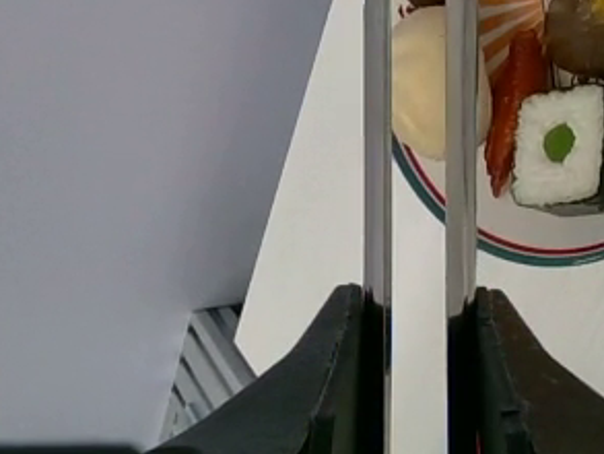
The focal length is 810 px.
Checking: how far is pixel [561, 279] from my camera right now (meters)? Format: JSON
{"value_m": 0.307}

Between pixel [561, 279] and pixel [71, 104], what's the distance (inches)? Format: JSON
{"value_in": 11.0}

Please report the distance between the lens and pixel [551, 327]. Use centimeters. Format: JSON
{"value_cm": 31.3}

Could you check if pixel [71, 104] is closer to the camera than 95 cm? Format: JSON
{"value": true}

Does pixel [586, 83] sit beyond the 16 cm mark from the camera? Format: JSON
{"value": true}

